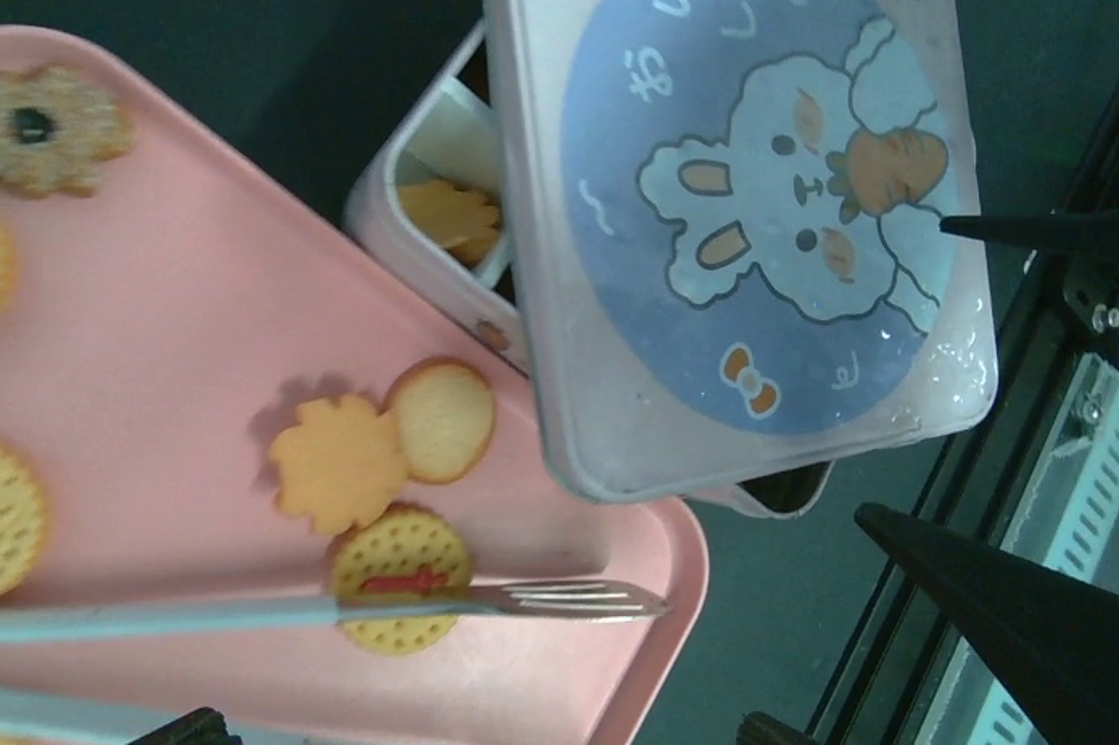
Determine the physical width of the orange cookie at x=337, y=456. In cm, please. 3.8 cm, roughly.
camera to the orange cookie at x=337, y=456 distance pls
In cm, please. About 22.1 cm.
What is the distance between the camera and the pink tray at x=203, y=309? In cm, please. About 21.8 cm.
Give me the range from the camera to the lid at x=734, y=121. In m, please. It's roughly 0.221 m from the lens.
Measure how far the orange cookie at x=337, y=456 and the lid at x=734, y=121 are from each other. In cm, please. They're about 16.4 cm apart.
